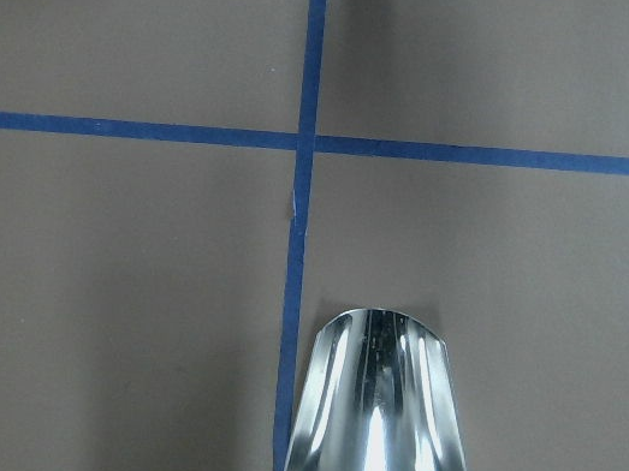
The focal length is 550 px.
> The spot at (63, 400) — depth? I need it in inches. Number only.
13.0
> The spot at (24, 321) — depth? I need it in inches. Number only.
13.0
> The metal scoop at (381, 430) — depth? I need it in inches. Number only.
12.2
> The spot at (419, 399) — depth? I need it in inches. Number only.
12.3
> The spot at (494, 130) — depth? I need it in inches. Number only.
13.2
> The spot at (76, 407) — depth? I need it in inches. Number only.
13.0
